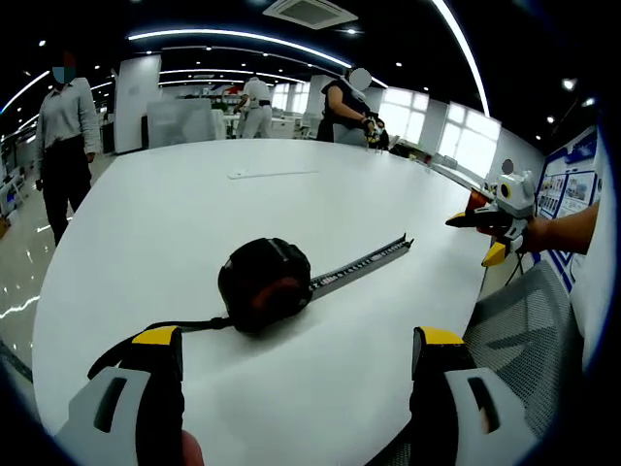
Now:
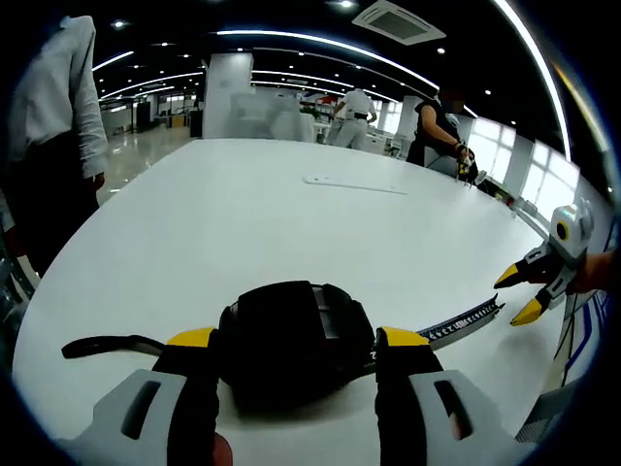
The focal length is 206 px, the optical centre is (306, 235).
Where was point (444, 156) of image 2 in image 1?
[353, 129]
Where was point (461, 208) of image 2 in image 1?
[375, 173]
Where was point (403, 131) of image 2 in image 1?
[311, 110]
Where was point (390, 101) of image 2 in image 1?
[297, 82]
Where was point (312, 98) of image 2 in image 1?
[219, 90]
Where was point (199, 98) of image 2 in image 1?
[109, 110]
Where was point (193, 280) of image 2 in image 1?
[175, 273]
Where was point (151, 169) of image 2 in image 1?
[91, 195]
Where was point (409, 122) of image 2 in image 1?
[318, 101]
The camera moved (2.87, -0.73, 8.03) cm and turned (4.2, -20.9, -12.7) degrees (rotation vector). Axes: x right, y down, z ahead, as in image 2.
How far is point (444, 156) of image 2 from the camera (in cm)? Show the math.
Match in image 1: (353, 129)
Lens distortion: too large to triangulate
Depth by eye ~ 114.7 cm
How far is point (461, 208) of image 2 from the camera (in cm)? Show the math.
Match in image 1: (375, 173)
Lens distortion: too large to triangulate
Depth by eye ~ 57.0 cm
